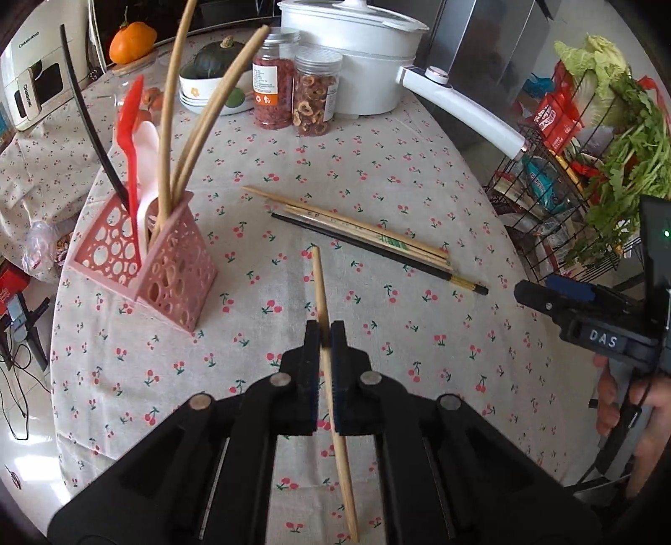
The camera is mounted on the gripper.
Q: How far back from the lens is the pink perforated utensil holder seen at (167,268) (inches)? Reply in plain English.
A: Approximately 5.6 in.
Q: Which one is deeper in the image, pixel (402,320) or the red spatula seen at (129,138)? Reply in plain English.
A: pixel (402,320)
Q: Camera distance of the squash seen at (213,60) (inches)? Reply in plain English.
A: Its depth is about 10.6 in.
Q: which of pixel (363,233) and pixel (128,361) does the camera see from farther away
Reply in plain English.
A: pixel (363,233)
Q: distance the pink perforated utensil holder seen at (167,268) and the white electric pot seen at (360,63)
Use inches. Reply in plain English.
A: Straight line: 12.9 in.
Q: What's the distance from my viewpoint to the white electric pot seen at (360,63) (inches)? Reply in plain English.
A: 10.3 in.
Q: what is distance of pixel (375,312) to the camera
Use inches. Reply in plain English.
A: Approximately 8.9 in.
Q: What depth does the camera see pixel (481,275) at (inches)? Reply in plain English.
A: It's about 10.1 in away.
